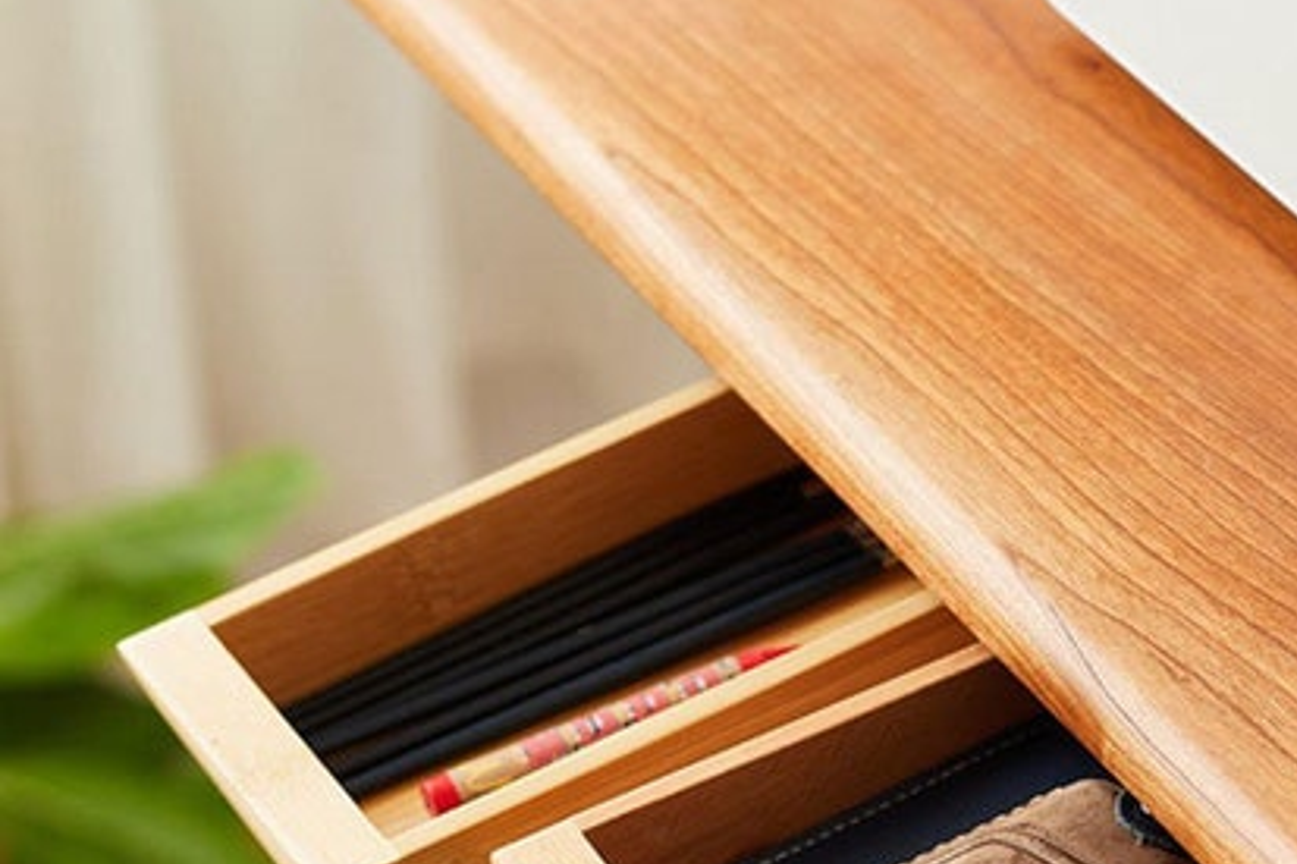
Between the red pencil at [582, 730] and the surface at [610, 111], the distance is 0.5 feet.
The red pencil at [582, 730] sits 4.0 feet from the camera.
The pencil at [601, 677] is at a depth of 4.1 feet.
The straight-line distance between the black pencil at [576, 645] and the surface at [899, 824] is 0.4 feet.
